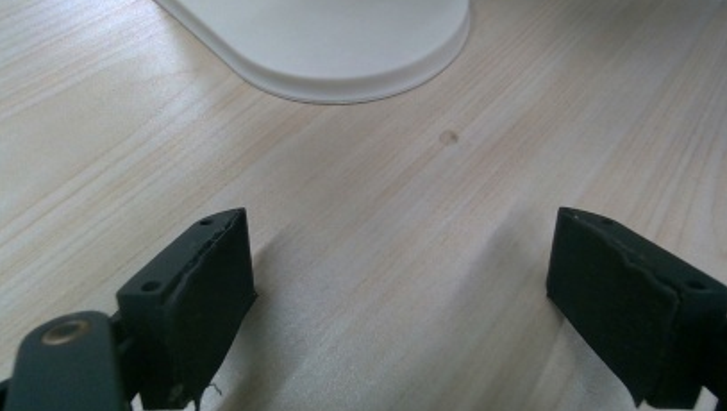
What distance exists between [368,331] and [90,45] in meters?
0.159

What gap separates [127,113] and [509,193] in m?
0.136

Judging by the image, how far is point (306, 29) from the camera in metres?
0.150

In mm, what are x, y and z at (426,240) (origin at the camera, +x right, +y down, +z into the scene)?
(19, 10, 116)

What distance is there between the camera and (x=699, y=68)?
5.88 inches

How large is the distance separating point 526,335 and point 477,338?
13 millimetres

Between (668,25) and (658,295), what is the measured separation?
155 millimetres

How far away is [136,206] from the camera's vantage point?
0.121 metres

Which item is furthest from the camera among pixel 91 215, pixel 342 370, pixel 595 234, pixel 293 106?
pixel 293 106

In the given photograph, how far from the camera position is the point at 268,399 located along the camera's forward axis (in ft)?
0.315

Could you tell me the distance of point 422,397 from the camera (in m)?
0.097

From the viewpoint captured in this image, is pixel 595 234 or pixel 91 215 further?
pixel 91 215

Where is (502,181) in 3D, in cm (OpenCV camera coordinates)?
(4.5, -0.8, 12.5)

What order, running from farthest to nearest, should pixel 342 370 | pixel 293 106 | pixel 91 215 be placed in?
1. pixel 293 106
2. pixel 91 215
3. pixel 342 370

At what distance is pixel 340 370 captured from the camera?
9.9cm

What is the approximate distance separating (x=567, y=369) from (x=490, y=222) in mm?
44

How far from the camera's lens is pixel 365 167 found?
12.8 centimetres

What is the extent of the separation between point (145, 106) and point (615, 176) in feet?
0.542

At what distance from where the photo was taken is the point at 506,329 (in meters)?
0.105

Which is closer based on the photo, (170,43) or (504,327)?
(504,327)

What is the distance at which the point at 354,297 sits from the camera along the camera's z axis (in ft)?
0.354

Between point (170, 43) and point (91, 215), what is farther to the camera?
point (170, 43)

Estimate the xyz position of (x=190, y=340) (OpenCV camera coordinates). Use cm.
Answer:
(-2.8, 2.2, 6.2)
